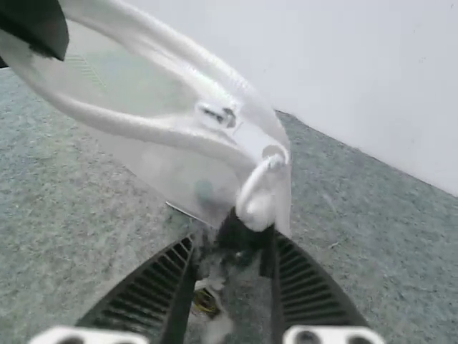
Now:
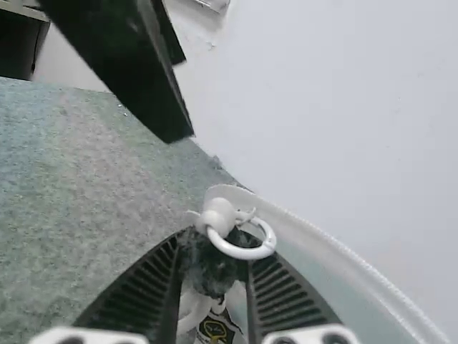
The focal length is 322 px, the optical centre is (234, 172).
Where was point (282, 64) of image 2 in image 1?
out of view
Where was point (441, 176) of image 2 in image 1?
out of view
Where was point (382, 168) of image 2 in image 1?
out of view
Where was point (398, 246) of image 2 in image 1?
out of view
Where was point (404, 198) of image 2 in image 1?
out of view
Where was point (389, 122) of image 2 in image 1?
out of view
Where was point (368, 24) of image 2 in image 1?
out of view
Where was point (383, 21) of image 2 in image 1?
out of view
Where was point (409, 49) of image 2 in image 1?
out of view
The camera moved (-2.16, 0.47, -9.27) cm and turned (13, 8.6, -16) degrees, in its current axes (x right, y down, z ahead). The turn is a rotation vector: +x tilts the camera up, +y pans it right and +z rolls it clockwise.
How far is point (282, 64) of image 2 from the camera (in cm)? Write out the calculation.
Match in image 1: out of view, so can't triangulate
Estimated depth ≈ 52.7 cm
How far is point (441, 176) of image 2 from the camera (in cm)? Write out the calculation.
Match in image 1: out of view, so can't triangulate
Estimated depth ≈ 41.2 cm
